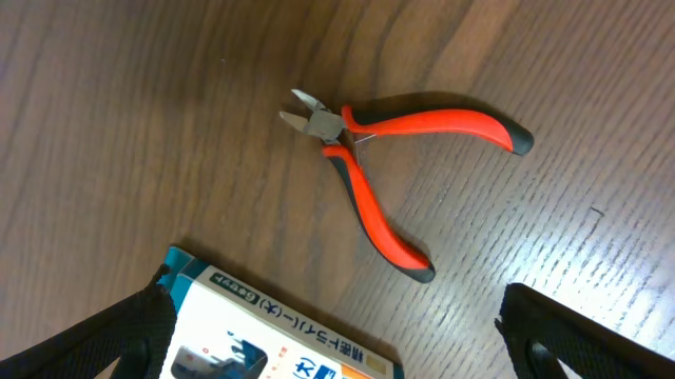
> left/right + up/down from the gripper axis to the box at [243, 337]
The gripper should go 1.8 in left and 2.7 in down.
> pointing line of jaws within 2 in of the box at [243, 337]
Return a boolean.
False
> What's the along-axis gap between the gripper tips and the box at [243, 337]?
Around 2.1 in to go.
